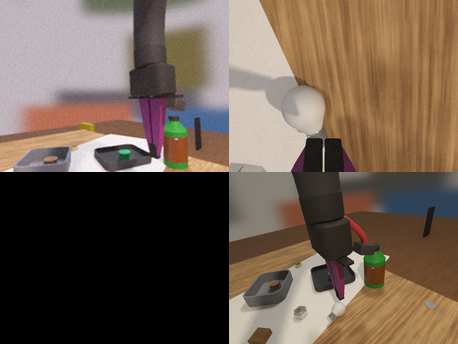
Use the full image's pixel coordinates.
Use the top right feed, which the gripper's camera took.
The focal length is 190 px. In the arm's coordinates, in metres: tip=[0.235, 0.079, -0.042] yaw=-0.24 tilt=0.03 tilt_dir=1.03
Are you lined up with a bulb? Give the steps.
Bulb: pixel (305, 111)
Spot straight below the gripper: (323, 108)
Gap right in the image ≈ -0.014 m
Gap up in the image ≈ 0.002 m
Image right, in the arm's axes = (cos(yaw), sin(yaw)) = (cos(-0.24), sin(-0.24)) = (0.971, -0.238)
Image up, in the arm's axes = (-sin(yaw), cos(yaw)) = (0.238, 0.971)
Move = gap right · image right + gap up · image up = -0.014 · (0.971, -0.238) + 0.002 · (0.238, 0.971) = (-0.013, 0.005) m
Target = tip + move = (0.235, 0.079) + (-0.013, 0.005) = (0.222, 0.084) m
Distance to move = √((-0.013)² + 0.005²) = 0.014 m
Lined up (within 0.02 m)? 0.014 < 0.02, so yes
